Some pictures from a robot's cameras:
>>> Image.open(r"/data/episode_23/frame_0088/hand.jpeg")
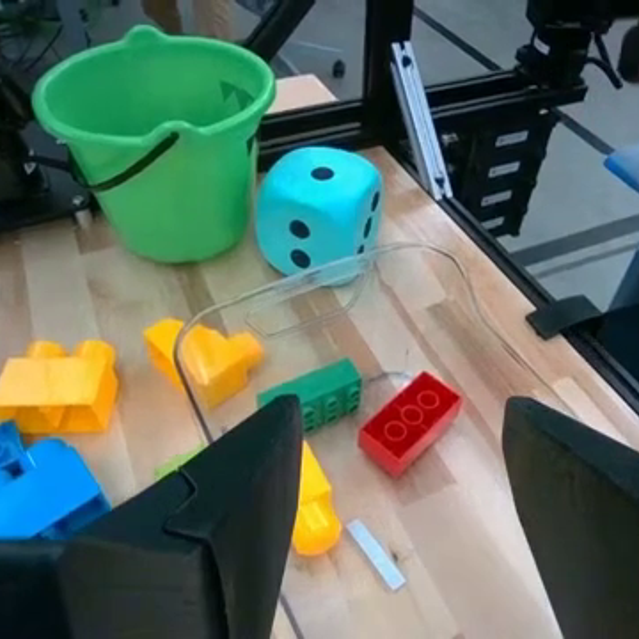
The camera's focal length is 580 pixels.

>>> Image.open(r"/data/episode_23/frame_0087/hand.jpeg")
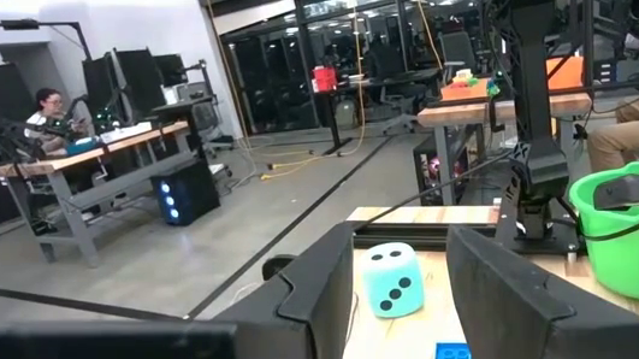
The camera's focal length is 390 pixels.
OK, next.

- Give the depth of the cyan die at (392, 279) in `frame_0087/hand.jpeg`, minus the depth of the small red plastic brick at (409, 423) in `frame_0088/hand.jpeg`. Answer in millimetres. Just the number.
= 189
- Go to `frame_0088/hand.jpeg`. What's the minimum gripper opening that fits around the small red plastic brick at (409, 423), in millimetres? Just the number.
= 38
